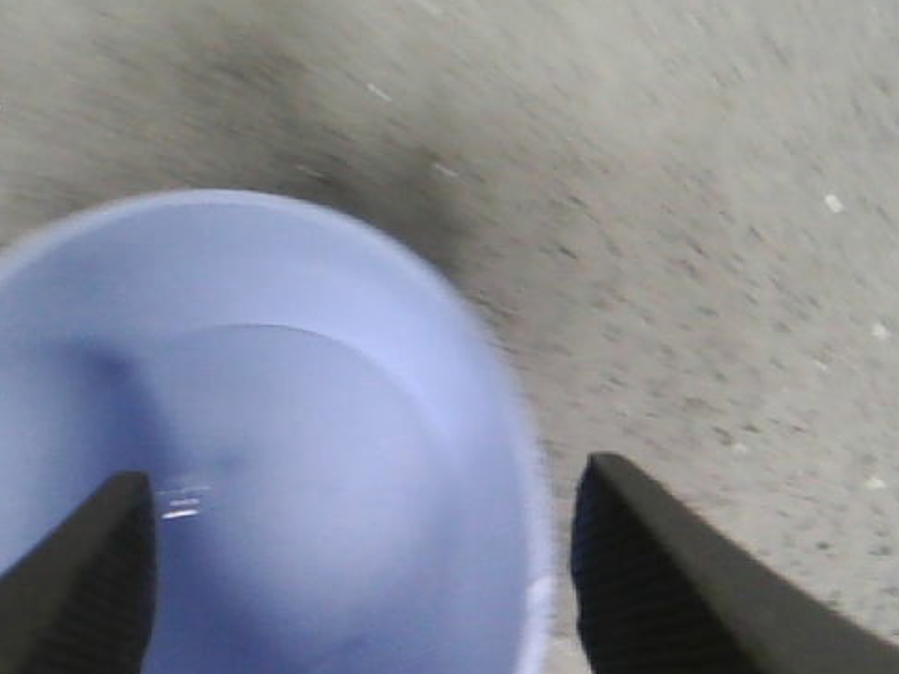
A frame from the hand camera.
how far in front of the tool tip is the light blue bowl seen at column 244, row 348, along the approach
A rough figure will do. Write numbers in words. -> Twelve centimetres
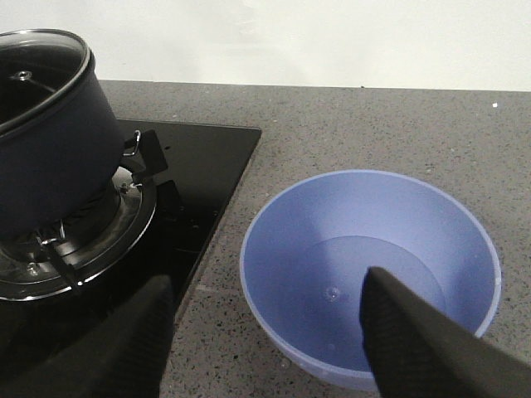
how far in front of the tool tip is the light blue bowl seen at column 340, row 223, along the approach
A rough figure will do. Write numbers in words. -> Eighteen centimetres
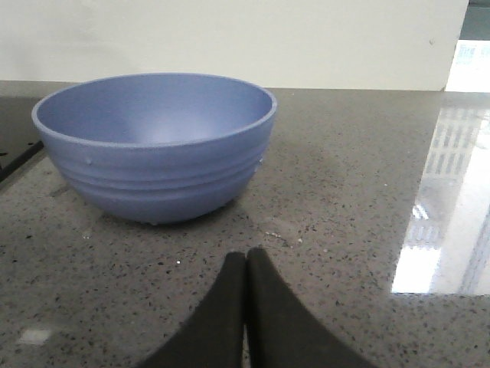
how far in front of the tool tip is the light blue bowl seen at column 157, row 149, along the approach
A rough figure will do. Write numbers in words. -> Seven centimetres
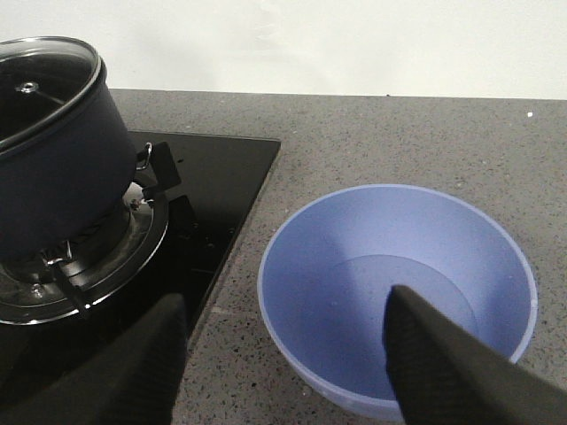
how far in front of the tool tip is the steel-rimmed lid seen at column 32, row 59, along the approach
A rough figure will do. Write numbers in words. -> Twenty-five centimetres
